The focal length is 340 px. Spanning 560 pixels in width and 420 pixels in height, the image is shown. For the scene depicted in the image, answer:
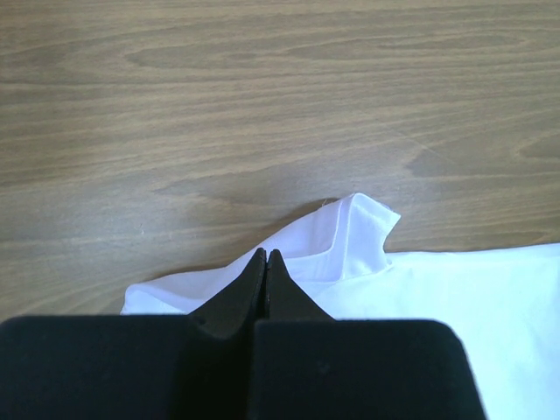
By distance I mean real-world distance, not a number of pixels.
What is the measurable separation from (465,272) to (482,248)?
0.084 ft

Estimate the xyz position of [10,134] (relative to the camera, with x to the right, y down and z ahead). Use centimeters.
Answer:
(-17.7, -5.2, 22.0)

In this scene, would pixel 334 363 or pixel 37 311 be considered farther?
pixel 37 311

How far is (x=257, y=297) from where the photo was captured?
0.307ft

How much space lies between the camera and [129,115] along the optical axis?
9.19 inches

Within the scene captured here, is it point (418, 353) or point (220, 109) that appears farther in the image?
point (220, 109)

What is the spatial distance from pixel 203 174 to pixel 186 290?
0.081 m

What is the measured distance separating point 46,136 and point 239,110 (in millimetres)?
129

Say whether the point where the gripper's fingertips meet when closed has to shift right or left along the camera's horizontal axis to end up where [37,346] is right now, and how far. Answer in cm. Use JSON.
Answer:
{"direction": "left", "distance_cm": 1.7}

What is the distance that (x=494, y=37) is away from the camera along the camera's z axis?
0.286 meters

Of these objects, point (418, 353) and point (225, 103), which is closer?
point (418, 353)

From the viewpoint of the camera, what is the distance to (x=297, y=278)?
24.5 centimetres

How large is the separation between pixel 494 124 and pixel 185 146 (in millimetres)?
252

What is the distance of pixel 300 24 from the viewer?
25.6 centimetres

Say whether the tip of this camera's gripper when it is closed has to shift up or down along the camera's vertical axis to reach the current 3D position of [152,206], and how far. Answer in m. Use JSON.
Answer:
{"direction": "up", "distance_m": 0.024}

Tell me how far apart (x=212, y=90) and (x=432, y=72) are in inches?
6.95

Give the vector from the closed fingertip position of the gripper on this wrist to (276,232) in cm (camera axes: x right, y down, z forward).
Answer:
(0.2, -0.6, 10.1)

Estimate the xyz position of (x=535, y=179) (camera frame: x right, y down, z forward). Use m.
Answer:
(0.218, -0.030, 0.291)

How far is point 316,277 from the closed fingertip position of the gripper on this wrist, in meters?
0.108

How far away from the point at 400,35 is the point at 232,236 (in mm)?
206

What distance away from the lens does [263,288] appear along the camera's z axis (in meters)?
0.105

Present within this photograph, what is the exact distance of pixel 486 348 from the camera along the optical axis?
0.916ft

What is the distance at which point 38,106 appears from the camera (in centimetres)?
22.3

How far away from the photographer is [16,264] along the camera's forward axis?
0.220 metres

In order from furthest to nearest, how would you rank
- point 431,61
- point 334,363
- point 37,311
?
point 431,61 → point 37,311 → point 334,363

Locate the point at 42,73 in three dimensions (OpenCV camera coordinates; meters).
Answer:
(-0.159, -0.093, 0.224)

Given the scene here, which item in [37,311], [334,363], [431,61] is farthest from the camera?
[431,61]
